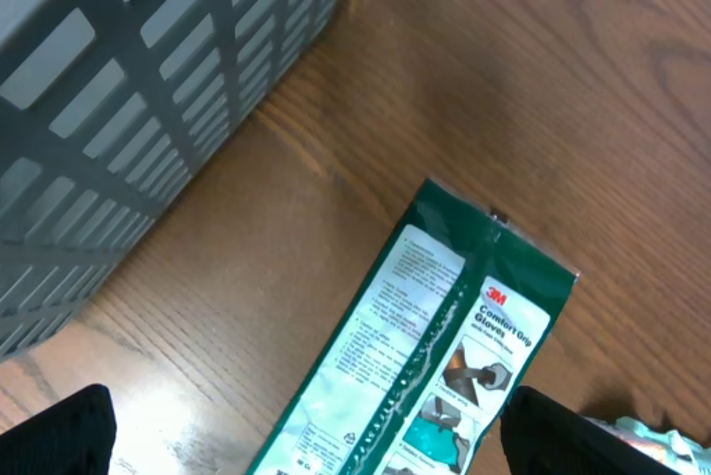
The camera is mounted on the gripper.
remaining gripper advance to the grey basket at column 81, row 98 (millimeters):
56
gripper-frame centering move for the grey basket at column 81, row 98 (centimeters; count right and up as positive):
-6.0, 5.6
